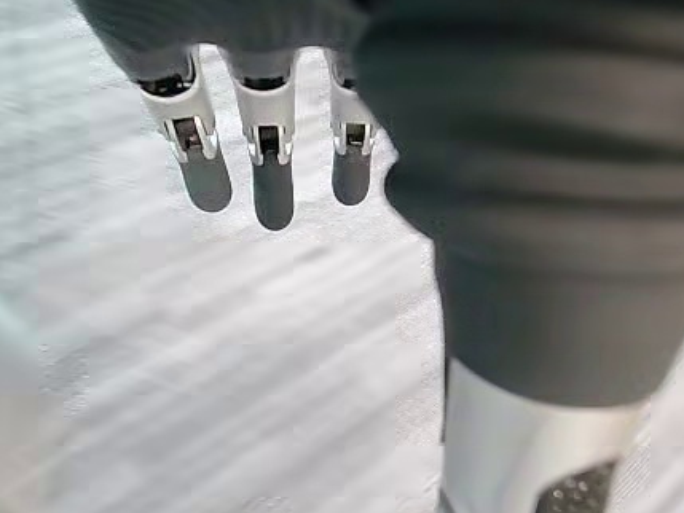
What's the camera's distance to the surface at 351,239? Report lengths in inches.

around 25 inches

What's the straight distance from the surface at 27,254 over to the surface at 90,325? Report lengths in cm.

around 9 centimetres

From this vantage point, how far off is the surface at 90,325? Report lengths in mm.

around 470 millimetres

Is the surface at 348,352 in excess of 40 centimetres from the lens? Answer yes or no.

yes

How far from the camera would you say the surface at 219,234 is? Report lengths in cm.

around 55 centimetres

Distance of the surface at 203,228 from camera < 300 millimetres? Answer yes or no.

no

